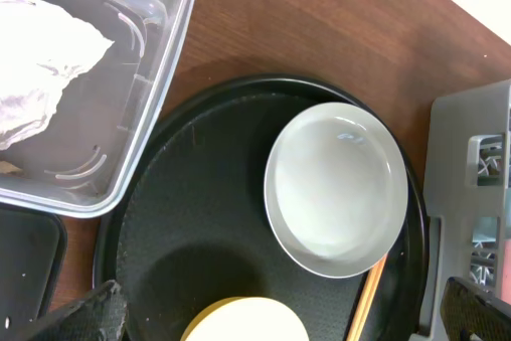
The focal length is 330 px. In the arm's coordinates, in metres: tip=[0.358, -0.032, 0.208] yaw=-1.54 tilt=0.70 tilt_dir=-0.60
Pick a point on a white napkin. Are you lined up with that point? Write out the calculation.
White napkin: pixel (24, 60)
Where the gripper would land if lowered vertically: (176, 238)
Gap right in the image ≈ -0.110 m
Gap up in the image ≈ 0.125 m
Image right, in the arm's axes = (cos(yaw), sin(yaw)) = (cos(-1.54), sin(-1.54)) = (0.031, -1.000)
Image up, in the arm's axes = (-sin(yaw), cos(yaw)) = (1.000, 0.031)
Move = gap right · image right + gap up · image up = -0.110 · (0.031, -1.000) + 0.125 · (1.000, 0.031) = (0.122, 0.114) m
Goal = tip + move = (0.358, -0.032) + (0.122, 0.114) = (0.480, 0.082) m
Length of the move = √(0.122² + 0.114²) = 0.167 m
Lined up (within 0.02 m)? 0.167 ≥ 0.02, so no
